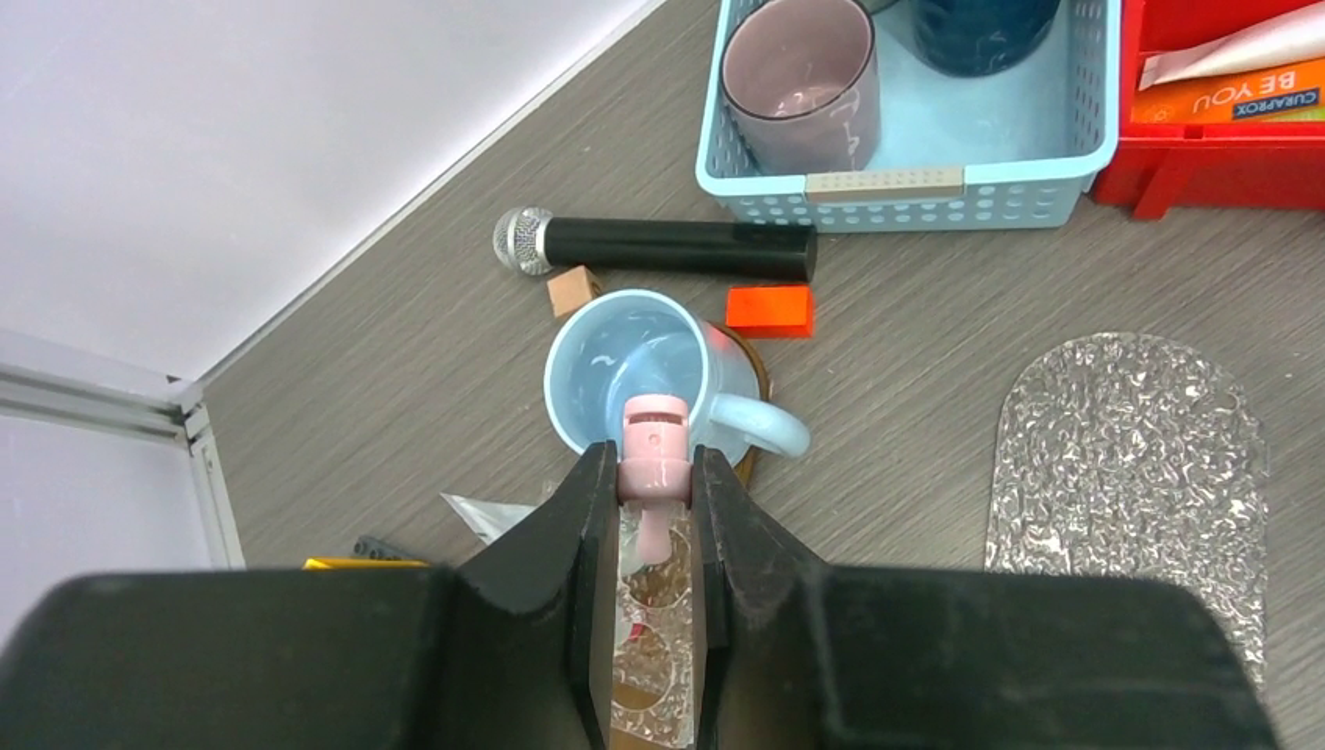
Q: The orange block @ (771,311): how wide?
A: Around 31mm across.
Q: distance camera the pale blue mug
A: The camera is 417mm from the pale blue mug.
